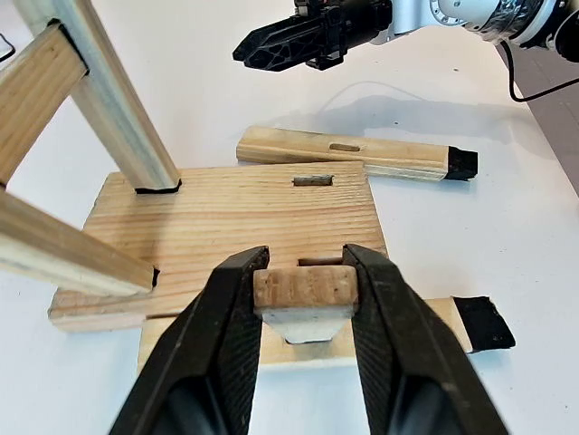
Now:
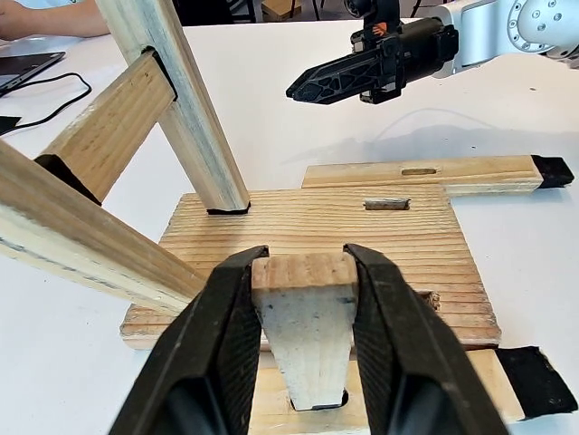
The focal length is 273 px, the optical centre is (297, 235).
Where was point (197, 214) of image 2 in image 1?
[124, 194]
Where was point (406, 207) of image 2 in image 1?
[330, 183]
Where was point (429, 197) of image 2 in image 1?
[350, 173]
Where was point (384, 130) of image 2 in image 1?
[321, 112]
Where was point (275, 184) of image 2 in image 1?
[213, 163]
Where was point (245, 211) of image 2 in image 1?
[175, 190]
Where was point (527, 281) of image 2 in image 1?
[428, 245]
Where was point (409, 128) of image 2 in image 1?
[343, 110]
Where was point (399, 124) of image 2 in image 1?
[335, 107]
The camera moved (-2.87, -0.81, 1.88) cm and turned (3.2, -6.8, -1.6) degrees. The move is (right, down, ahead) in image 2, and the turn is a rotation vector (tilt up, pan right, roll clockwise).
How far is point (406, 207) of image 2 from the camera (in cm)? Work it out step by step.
Match in image 1: (330, 183)
Lens distortion: small
Without the rotation = (330, 183) rotated by (-3.2, 6.8, 1.6) degrees = (364, 199)
Shift in x = 364 - 406 = -42 px
Pixels from centre = 364 - 297 = 67 px
Depth = (focal length × move right - pixels from centre × move ahead) / shift = (273 × (-2.87) - 67 × 1.88) / (-42) = (-783.51 - 125.96) / (-42) = -909.47 / (-42) = 21.7 cm
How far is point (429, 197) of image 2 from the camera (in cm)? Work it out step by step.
Match in image 1: (350, 173)
Lens distortion: small
Without the rotation = (350, 173) rotated by (-3.2, 6.8, 1.6) degrees = (385, 189)
Shift in x = 385 - 429 = -44 px
Pixels from centre = 385 - 297 = 88 px
Depth = (focal length × move right - pixels from centre × move ahead) / shift = (273 × (-2.87) - 88 × 1.88) / (-44) = (-783.51 - 165.44) / (-44) = -948.95 / (-44) = 21.6 cm
